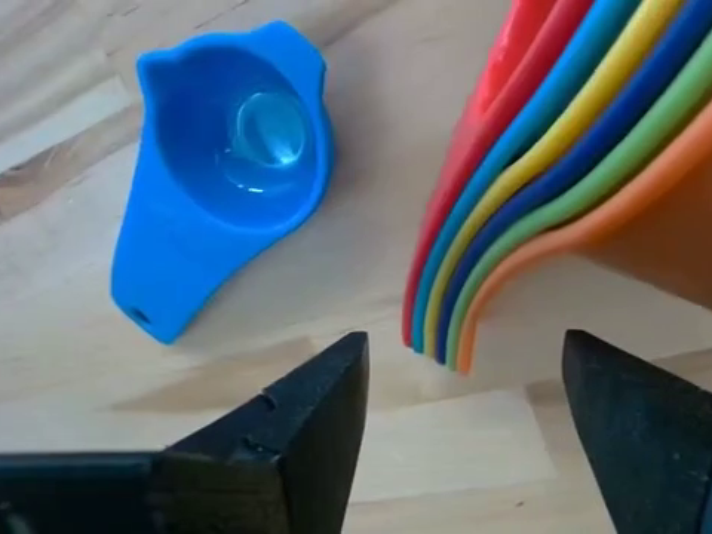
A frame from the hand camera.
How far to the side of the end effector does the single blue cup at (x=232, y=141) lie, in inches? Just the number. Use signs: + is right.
-2.7

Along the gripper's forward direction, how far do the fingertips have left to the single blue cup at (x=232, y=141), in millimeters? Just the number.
51

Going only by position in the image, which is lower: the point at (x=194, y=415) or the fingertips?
the point at (x=194, y=415)

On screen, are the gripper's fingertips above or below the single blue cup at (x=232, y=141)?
below

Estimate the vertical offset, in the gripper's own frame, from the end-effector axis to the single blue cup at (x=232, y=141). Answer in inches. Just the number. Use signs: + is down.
-1.6

